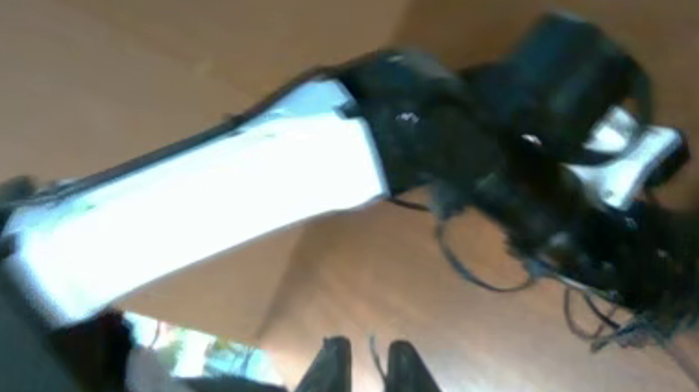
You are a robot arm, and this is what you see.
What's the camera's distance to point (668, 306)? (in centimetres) About 42.1 centimetres.
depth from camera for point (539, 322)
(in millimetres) About 539 millimetres.
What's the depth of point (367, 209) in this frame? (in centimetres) About 86.6 centimetres.
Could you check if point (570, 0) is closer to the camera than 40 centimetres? No.
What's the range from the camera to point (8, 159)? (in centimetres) About 85.3 centimetres.
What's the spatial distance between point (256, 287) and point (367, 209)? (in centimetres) About 27.9 centimetres.
